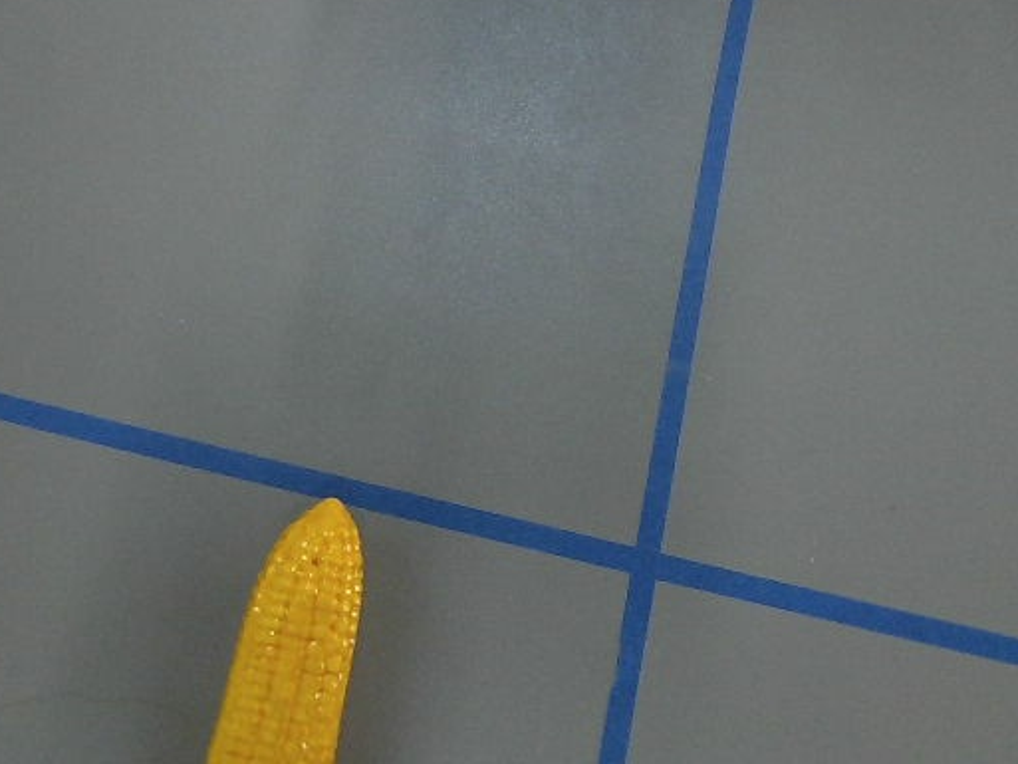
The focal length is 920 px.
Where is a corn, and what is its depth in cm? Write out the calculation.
Location: (292, 665)
Edges: (245, 624), (352, 653)
Size in pixels = sqrt((352 - 245)**2 + (653 - 624)**2) = 111 px
True size ~ 3.8 cm
Distance = focal length * true size / size in pixels = 920 * 3.8 / 111 = 31.5 cm
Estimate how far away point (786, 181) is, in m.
0.394
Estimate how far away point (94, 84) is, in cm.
38.9
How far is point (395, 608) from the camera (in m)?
0.344
